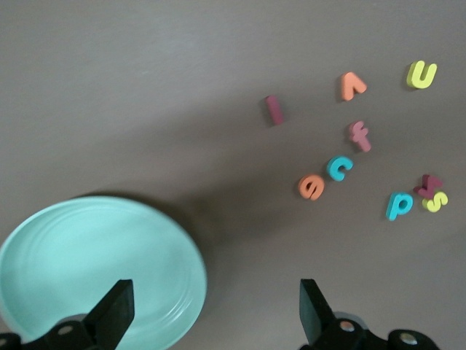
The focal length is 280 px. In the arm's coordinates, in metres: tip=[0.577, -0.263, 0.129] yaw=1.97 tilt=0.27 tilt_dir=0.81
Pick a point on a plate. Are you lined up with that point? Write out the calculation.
Plate: at (63, 258)
Spot straight below the gripper: (210, 196)
Error right in the picture ≈ -0.152 m
Error up in the picture ≈ -0.053 m
Picture right, in the arm's axes = (cos(yaw), sin(yaw)) = (cos(1.97), sin(1.97)) = (-0.389, 0.921)
Picture up, in the arm's axes = (-sin(yaw), cos(yaw)) = (-0.921, -0.389)
Move = error right × picture right + error up × picture up = -0.152 × (-0.389, 0.921) + (-0.053) × (-0.921, -0.389) = (0.108, -0.119) m
New position = tip + move = (0.577, -0.263) + (0.108, -0.119) = (0.685, -0.382) m
Length of the move = √(0.108² + (-0.119)²) = 0.161 m
Lined up (within 0.02 m)? 0.161 ≥ 0.02, so no
